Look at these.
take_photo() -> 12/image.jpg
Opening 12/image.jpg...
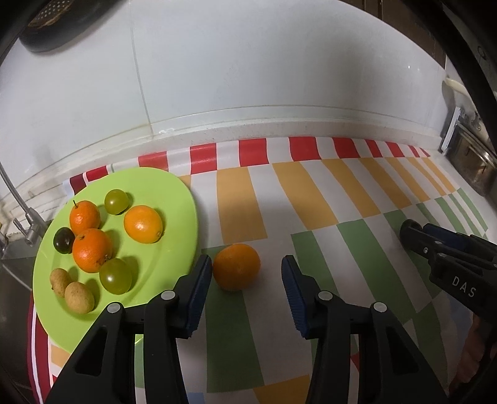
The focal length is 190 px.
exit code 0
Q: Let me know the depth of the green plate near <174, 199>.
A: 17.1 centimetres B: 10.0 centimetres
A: A
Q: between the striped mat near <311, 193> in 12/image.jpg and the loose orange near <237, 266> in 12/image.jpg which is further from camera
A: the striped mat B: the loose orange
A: A
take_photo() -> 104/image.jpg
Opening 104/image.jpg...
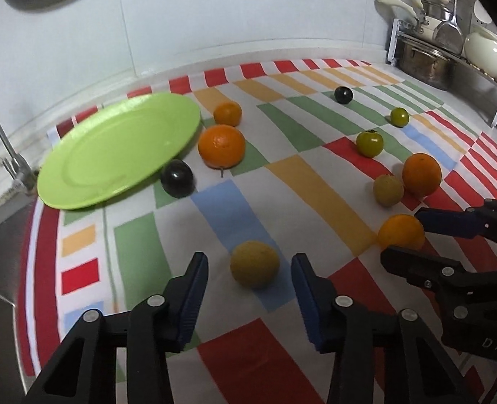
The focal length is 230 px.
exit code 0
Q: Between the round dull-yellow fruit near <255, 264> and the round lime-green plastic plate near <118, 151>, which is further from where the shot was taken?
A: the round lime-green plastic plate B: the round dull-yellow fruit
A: A
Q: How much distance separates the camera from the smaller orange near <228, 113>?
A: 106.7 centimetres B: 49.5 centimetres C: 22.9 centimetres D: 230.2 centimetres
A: C
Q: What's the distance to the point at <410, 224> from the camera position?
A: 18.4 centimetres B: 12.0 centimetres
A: B
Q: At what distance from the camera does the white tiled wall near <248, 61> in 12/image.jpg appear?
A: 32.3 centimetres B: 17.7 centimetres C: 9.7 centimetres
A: B
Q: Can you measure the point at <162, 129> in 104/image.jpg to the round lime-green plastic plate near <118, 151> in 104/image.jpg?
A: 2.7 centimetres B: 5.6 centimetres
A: B
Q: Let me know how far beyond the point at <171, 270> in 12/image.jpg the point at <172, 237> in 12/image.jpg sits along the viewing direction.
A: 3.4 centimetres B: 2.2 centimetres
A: B
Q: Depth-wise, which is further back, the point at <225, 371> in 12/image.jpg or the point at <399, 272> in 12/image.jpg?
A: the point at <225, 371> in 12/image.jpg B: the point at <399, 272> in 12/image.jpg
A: B
